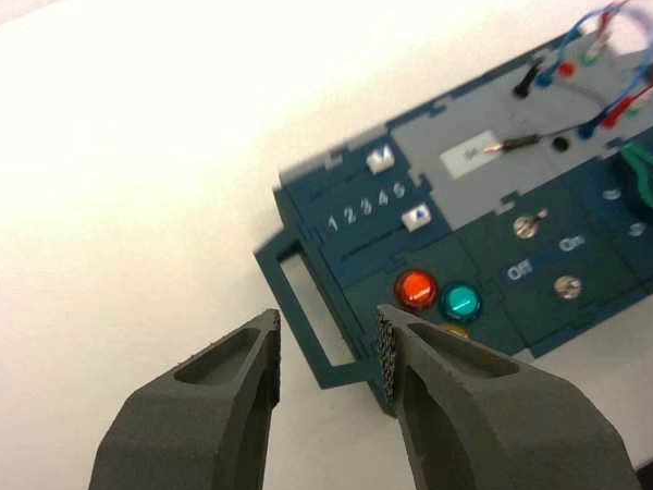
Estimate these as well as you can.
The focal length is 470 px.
[request] Depth reading at the box at pixel (488,199)?
[reply] about 38.3 cm
[request] What's the z-distance of the spot at pixel (317,9) from the camera?
[reply] about 54.8 cm
[request] Give me the depth of the spot at pixel (452,58).
[reply] about 52.4 cm
[request] camera to the spot at pixel (156,409) distance pls
[reply] about 6.3 cm
[request] What's the z-distance of the spot at pixel (280,205) from the camera?
[reply] about 38.4 cm
[request] Estimate the distance between the camera and the spot at pixel (491,12).
[reply] about 54.1 cm
